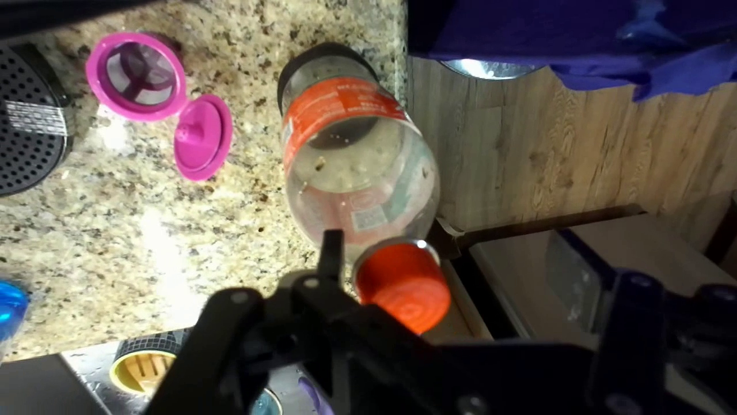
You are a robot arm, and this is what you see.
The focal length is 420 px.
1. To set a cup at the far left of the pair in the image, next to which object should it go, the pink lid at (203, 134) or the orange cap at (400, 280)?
the pink lid
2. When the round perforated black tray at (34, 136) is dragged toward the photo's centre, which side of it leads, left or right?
right
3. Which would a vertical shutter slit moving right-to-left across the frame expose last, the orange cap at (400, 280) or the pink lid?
the pink lid
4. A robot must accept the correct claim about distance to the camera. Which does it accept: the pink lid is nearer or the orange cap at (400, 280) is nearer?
the orange cap is nearer
